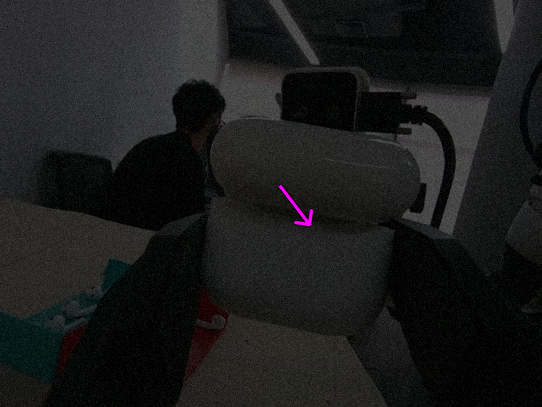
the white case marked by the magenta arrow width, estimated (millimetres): 49
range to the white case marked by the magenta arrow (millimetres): 86
